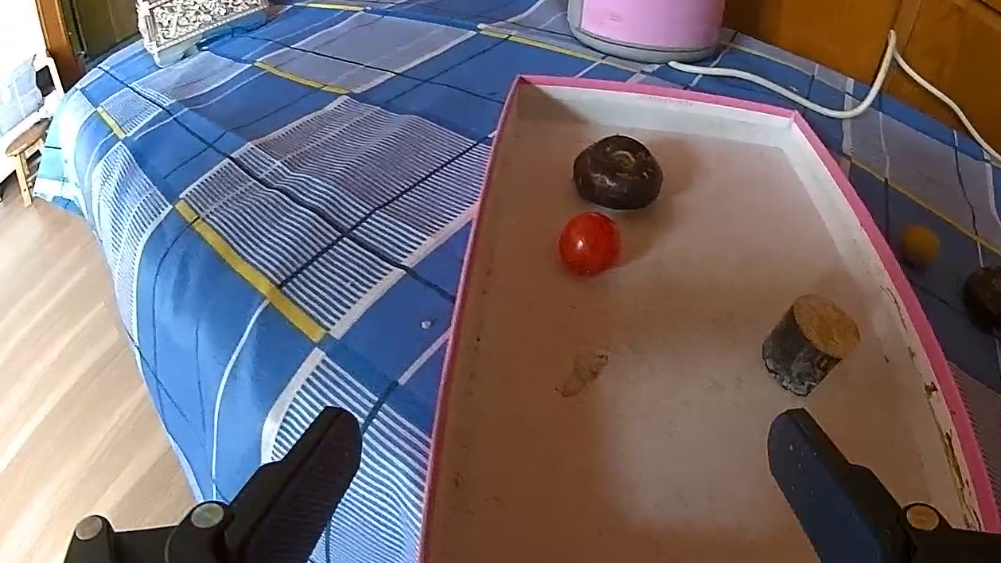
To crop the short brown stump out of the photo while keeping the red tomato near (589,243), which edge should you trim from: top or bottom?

bottom

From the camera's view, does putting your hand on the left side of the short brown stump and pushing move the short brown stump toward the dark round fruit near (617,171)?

no

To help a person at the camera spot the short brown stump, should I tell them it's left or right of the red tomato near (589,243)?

right

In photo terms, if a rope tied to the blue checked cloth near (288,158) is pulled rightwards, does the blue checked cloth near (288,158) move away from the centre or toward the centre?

toward the centre

